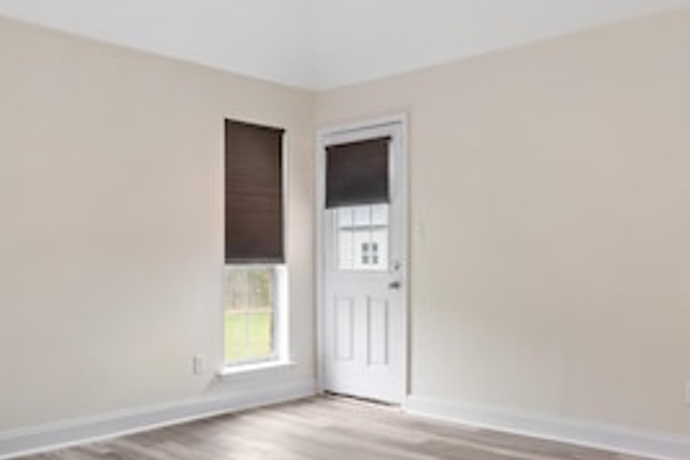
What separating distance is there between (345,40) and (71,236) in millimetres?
2473

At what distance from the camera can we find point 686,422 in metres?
3.73

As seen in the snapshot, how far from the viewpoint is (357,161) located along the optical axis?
5.63 metres

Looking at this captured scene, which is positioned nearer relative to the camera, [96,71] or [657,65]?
[657,65]

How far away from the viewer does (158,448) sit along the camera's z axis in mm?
4300

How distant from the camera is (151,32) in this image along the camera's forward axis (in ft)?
15.6

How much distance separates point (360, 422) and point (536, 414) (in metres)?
1.26

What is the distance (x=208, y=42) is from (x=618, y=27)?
2858 mm

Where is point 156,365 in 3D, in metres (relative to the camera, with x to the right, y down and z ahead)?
(-1.32, 0.98, 4.88)

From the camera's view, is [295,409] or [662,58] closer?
[662,58]

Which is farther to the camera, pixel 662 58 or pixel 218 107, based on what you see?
pixel 218 107

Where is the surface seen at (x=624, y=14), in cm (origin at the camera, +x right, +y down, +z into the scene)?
(173, -132, 402)

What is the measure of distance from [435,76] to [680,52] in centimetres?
179

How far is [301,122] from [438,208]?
1578 millimetres

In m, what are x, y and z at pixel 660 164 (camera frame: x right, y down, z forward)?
(1.91, -0.39, 3.88)

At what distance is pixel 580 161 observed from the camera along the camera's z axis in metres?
4.25

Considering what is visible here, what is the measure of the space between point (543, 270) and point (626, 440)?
1.18 m

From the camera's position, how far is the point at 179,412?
4.96m

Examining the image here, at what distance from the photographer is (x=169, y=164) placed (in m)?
5.00

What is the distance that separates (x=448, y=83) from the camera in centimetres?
498

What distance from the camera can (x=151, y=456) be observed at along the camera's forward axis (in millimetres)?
4136
